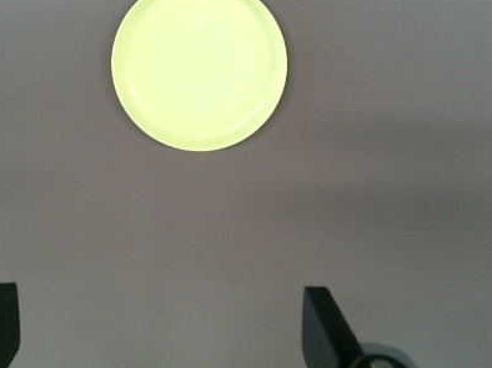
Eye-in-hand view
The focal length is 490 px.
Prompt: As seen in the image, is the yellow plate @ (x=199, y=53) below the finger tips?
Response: no

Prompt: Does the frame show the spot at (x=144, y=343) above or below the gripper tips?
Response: below

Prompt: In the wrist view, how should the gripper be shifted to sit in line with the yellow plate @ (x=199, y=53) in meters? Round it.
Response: 0.02m to the right, 0.09m up

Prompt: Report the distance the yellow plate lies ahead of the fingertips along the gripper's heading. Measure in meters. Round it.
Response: 0.37m

